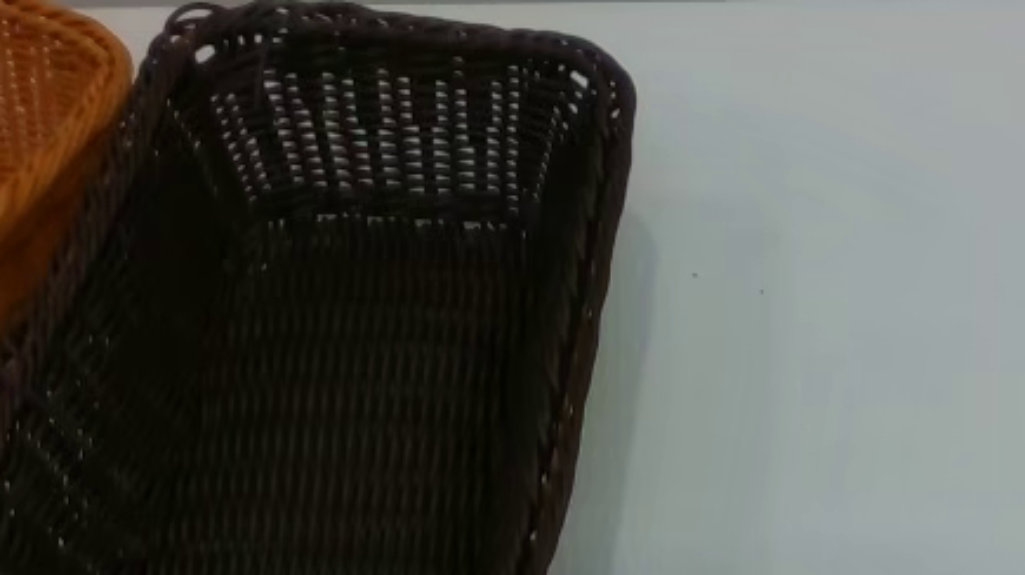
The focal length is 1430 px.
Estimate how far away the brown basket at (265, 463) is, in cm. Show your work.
Real span ≈ 20.8 cm
Edge pixels: (32, 307), (582, 406)
Apparent span = √((582 - 32)² + (406 - 307)²) = 559 px
Distance = focal length · real span / apparent span = 1430 · 20.8 / 559 = 53.2 cm
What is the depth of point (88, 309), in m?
0.546
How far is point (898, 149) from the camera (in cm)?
68.9
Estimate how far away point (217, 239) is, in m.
0.648
